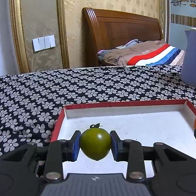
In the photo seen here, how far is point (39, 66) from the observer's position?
3.100 ft

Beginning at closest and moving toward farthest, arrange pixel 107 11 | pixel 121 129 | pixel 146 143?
pixel 146 143
pixel 121 129
pixel 107 11

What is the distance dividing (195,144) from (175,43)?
353.4 centimetres

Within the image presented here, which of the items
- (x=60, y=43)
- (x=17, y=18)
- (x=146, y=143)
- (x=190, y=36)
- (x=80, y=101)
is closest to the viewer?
(x=146, y=143)

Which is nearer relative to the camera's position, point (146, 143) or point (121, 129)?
point (146, 143)

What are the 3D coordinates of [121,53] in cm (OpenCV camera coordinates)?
(19.2, -36.2, 112.0)

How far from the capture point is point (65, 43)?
3.401 ft

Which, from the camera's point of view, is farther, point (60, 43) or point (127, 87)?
point (60, 43)

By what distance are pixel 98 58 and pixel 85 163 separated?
3.487 feet

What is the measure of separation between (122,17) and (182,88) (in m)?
1.29

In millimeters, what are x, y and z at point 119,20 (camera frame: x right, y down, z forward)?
(240, -853, 1377)

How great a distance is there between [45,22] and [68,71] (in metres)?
0.54

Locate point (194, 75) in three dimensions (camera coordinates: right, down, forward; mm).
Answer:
(380, -92, 463)

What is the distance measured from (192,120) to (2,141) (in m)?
0.45

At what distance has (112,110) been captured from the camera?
326 millimetres

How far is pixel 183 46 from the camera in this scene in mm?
2857

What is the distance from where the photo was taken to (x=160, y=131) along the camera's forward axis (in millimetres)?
281

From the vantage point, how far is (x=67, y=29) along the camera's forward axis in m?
1.06

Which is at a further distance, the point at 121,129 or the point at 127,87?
the point at 127,87

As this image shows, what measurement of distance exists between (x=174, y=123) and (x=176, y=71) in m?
0.42

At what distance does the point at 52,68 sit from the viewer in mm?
1037

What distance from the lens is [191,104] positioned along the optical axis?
0.31 meters

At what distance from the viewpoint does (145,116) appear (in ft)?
1.07
